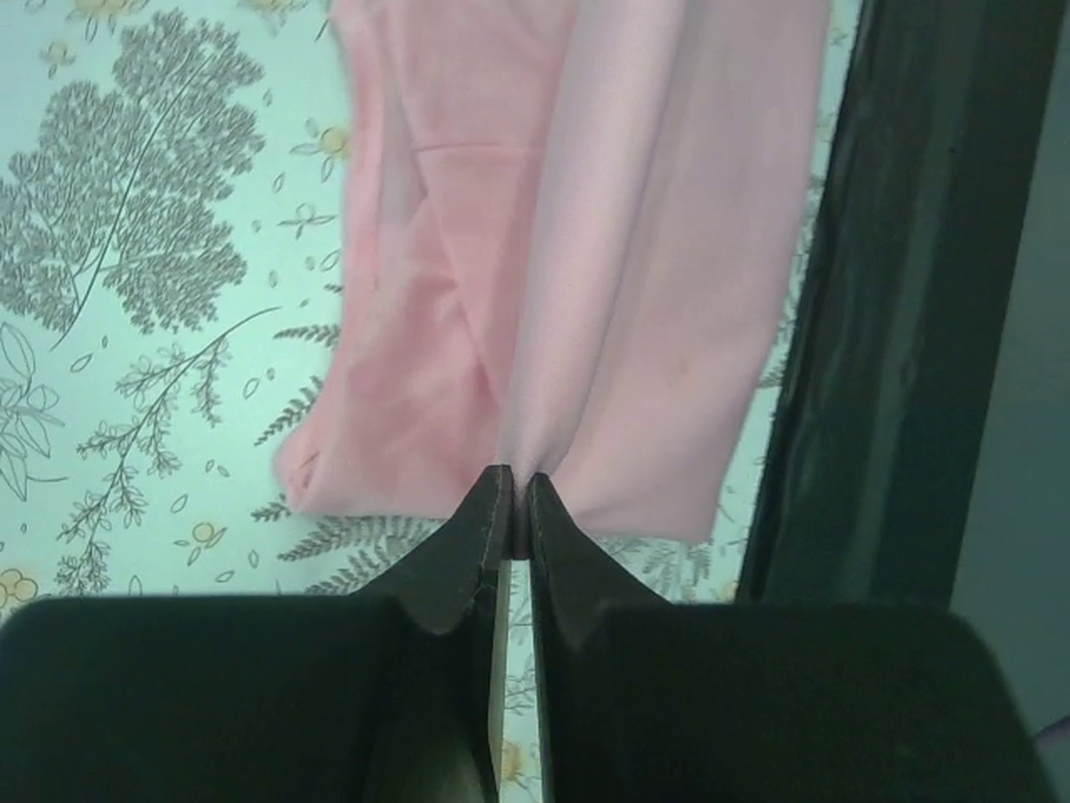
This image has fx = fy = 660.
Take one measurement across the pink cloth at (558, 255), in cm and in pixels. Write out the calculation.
Real size: about 19.5 cm
Endpoints: (347, 229), (785, 283)
Size in pixels = sqrt((785 - 347)^2 + (283 - 229)^2) = 441 px
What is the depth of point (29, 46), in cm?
23.2
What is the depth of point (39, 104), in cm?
23.3
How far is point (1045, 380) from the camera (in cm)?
37.9
